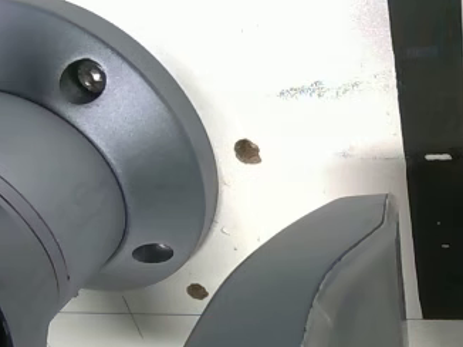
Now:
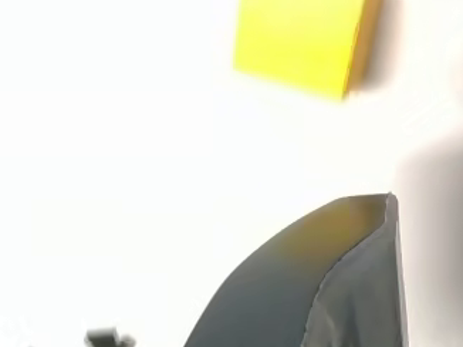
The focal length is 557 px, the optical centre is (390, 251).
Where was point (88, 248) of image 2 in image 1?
out of view
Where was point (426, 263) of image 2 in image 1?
out of view
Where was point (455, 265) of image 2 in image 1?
out of view
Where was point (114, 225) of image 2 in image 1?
out of view
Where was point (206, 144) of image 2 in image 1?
out of view
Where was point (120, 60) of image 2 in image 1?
out of view
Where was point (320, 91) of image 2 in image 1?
out of view
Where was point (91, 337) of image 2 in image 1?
out of view
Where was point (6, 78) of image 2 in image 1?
out of view
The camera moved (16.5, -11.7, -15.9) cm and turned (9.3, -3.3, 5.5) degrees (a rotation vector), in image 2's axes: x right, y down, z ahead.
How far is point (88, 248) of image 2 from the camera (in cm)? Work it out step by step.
Match in image 1: out of view, so can't triangulate
Depth ≈ 28.0 cm
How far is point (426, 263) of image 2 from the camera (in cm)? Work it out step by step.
Match in image 1: out of view, so can't triangulate
Depth ≈ 25.9 cm
